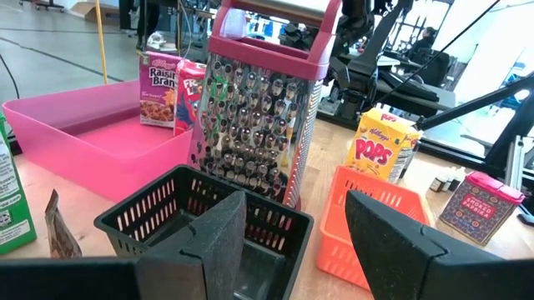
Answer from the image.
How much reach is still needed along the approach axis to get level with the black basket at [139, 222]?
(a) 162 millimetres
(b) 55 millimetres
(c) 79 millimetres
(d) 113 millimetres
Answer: d
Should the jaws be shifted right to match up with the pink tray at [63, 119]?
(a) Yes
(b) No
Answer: b
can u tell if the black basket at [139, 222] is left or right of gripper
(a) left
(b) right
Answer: a
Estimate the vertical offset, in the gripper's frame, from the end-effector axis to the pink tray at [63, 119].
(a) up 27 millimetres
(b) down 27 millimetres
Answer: b
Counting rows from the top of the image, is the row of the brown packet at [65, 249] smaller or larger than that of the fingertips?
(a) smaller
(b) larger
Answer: b
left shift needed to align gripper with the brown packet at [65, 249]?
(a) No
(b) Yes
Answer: b
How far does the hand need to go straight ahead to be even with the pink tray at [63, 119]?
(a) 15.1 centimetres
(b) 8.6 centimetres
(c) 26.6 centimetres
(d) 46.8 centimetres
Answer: c
